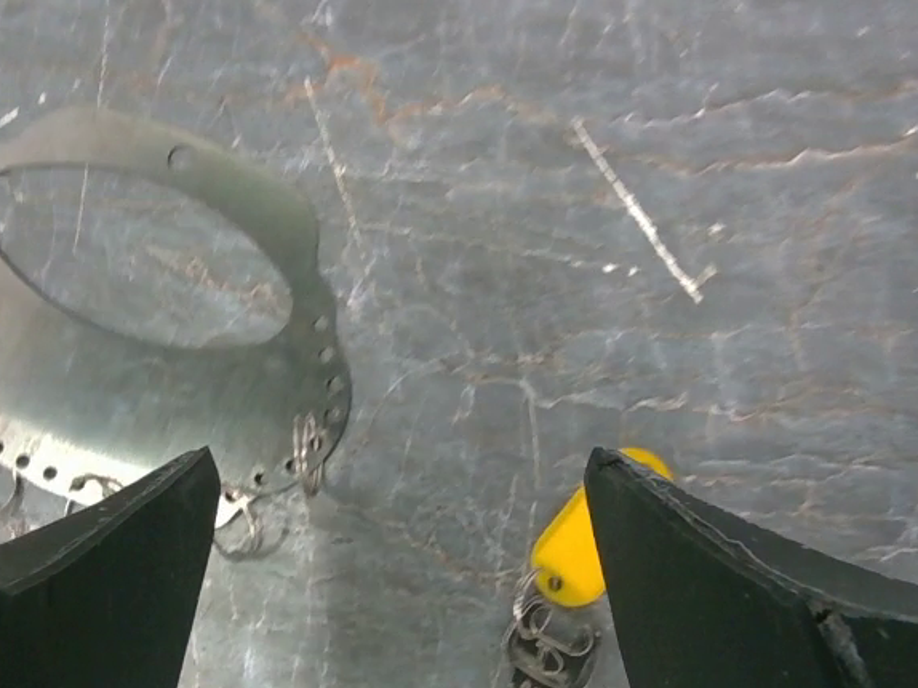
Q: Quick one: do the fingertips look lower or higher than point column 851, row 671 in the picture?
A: In the picture, the fingertips appear higher than point column 851, row 671.
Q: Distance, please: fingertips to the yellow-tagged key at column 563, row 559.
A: The yellow-tagged key at column 563, row 559 is 0.066 meters away.
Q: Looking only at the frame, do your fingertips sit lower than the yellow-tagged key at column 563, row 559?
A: No.
